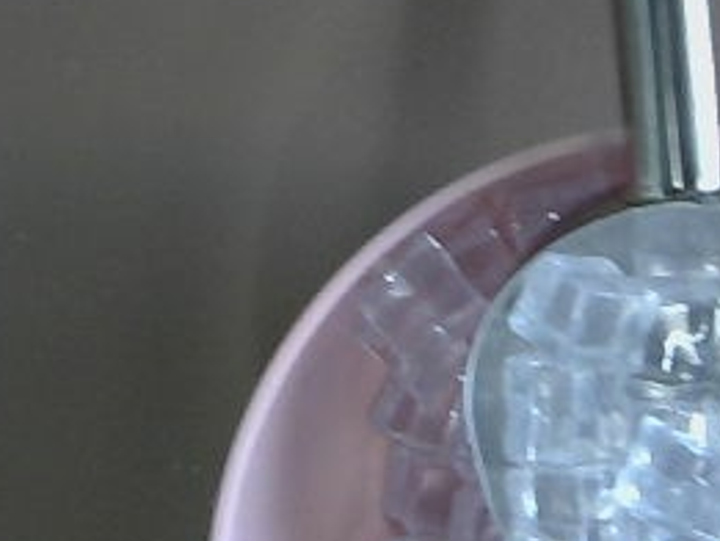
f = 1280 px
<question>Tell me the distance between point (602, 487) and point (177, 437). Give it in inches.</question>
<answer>5.4</answer>
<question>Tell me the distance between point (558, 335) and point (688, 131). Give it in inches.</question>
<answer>2.2</answer>
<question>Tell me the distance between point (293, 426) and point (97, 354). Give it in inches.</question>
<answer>3.3</answer>
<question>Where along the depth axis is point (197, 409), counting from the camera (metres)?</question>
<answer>0.372</answer>
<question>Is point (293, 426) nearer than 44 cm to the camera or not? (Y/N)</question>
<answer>Y</answer>
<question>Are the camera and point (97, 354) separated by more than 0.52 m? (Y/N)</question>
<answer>N</answer>
